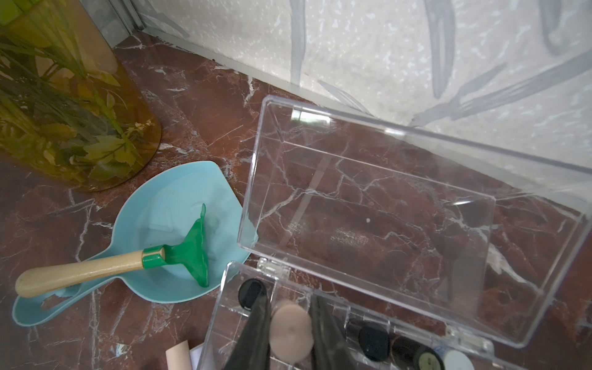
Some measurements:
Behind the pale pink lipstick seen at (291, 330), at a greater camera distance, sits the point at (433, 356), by 4.9 centimetres.
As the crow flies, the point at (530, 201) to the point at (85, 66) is 50.5 centimetres.
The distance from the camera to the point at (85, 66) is 20.2 centimetres.
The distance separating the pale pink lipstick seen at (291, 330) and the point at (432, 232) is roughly 23.0 centimetres.
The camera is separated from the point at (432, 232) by 23.9 centimetres.
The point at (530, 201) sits 25.0 centimetres from the camera.
